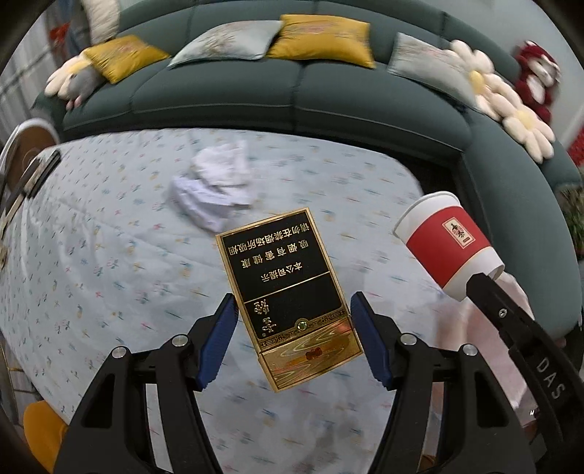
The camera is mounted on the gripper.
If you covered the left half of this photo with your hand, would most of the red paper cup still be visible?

yes

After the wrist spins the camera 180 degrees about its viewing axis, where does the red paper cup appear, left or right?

left

